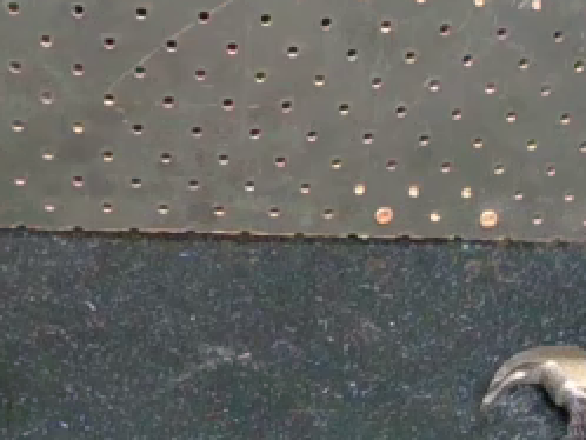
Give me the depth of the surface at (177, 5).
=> approx. 29.8 cm
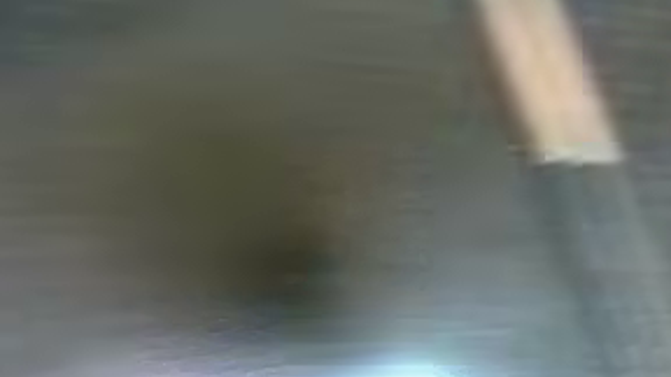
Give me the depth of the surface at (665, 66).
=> approx. 26.8 cm
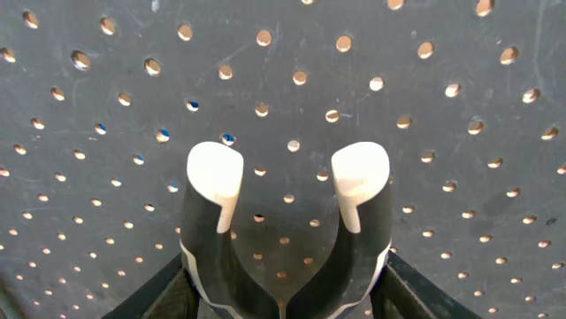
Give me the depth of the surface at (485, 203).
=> approx. 11.9 cm
